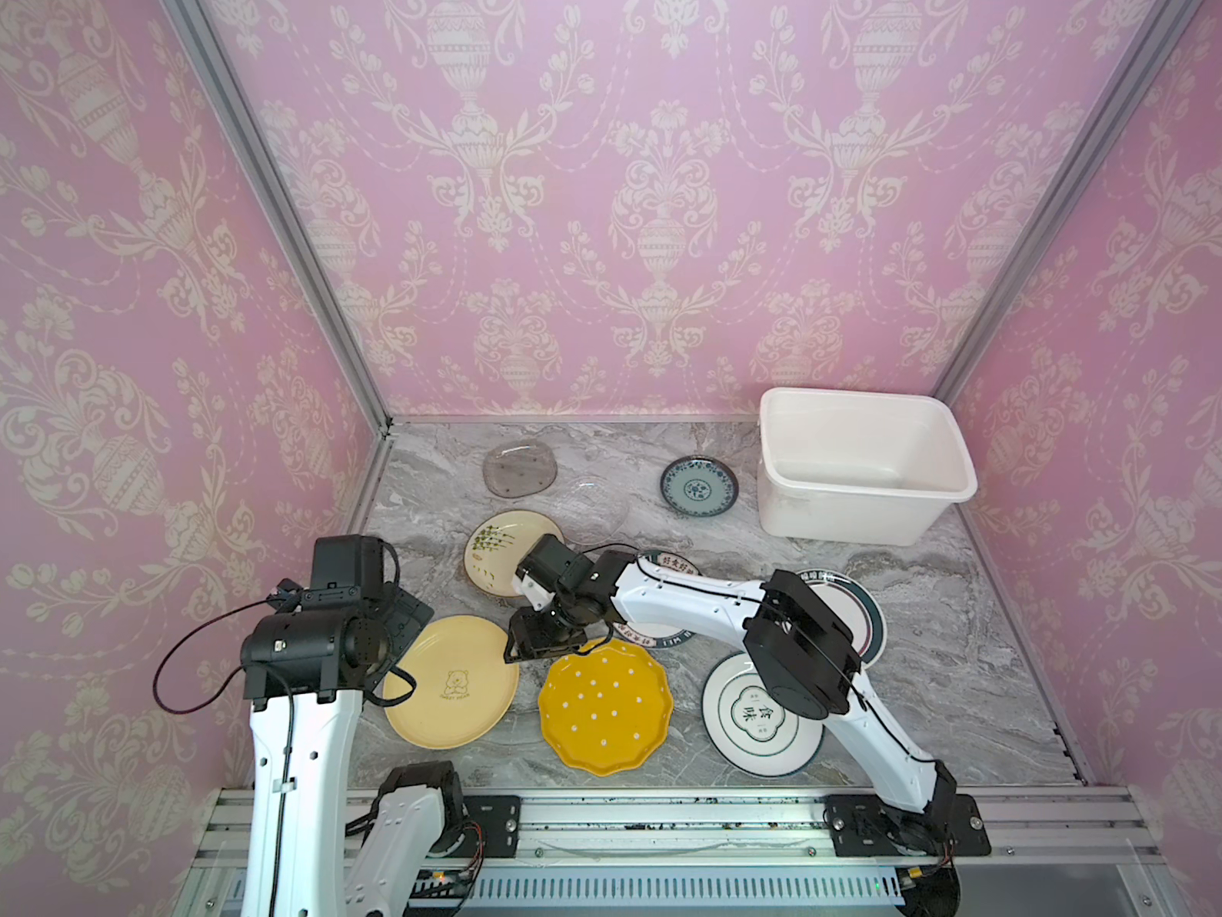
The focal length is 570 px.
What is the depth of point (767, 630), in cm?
54.3
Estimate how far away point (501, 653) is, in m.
0.900
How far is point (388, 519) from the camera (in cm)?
107.9
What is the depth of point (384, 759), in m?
0.813
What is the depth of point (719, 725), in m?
0.833
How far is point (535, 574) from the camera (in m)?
0.745
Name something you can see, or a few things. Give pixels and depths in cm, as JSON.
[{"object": "smoky grey glass plate", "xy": [514, 469], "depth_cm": 115.1}]
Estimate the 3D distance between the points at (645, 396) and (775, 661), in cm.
79.6
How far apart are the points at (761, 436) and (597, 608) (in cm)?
45.0
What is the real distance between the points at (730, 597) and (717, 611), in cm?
2.0
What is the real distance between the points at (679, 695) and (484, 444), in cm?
64.0
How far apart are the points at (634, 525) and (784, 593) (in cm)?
49.5
